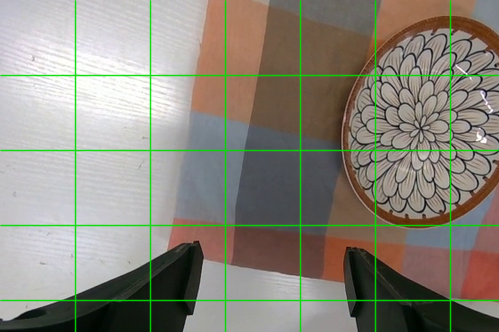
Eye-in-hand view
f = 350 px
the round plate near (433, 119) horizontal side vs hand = Right
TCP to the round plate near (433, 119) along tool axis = 9.2 inches
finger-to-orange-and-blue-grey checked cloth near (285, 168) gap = 8.3 inches
